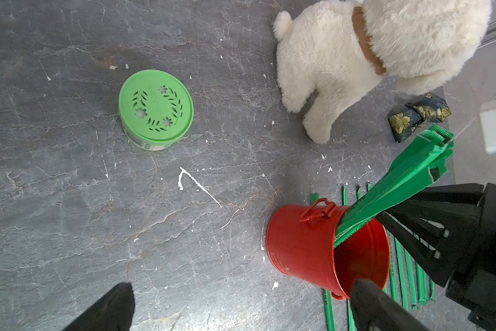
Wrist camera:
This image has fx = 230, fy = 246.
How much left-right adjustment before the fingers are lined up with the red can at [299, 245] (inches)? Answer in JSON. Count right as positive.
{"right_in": 2.4}
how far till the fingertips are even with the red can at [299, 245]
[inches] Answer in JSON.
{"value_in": 5.0}
